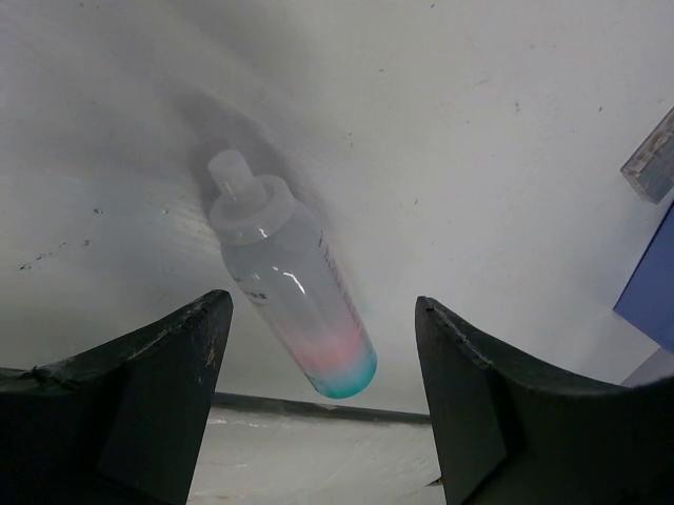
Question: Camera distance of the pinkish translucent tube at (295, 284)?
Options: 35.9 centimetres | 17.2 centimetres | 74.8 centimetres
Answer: 17.2 centimetres

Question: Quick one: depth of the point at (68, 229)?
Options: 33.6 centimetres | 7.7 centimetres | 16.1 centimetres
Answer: 16.1 centimetres

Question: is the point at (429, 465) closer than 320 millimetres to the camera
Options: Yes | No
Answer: No

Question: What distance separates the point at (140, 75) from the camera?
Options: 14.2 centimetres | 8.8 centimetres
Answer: 14.2 centimetres

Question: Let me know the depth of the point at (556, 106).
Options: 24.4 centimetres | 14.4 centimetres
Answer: 24.4 centimetres

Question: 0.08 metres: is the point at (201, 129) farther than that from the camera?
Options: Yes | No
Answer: Yes

